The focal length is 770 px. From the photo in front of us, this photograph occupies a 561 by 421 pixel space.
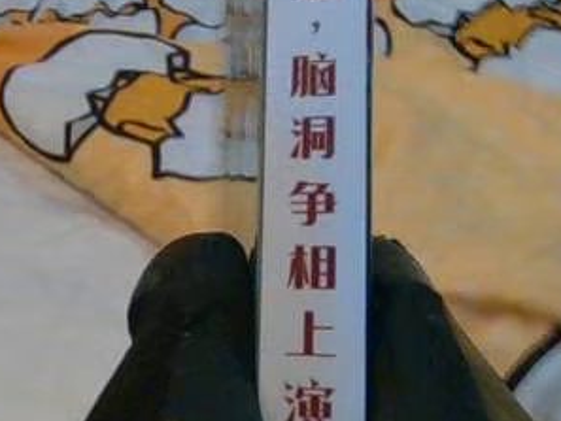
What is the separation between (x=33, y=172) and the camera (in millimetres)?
502

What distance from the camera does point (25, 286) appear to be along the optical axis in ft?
1.37

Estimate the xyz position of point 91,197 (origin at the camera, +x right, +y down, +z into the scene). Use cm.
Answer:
(-11.9, -0.8, 47.5)

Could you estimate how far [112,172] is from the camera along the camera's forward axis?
0.46 m

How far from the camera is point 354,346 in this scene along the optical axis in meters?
0.07

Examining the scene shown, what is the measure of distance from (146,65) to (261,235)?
49.1cm

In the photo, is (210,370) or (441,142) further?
(441,142)

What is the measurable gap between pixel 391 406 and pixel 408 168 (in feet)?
1.21

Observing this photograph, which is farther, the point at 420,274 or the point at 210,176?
the point at 210,176

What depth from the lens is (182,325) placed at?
0.07 metres

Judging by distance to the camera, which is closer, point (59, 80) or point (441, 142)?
point (441, 142)

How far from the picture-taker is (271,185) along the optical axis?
0.07 m

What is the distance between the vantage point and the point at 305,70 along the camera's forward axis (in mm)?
74

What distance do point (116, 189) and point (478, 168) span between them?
20.7 cm

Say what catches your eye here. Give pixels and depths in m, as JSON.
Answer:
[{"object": "paperback book", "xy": [316, 138], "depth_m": 0.073}]

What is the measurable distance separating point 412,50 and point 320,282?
519 mm

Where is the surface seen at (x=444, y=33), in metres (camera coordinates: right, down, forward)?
(0.123, -0.133, 0.589)

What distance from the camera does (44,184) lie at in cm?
49.2
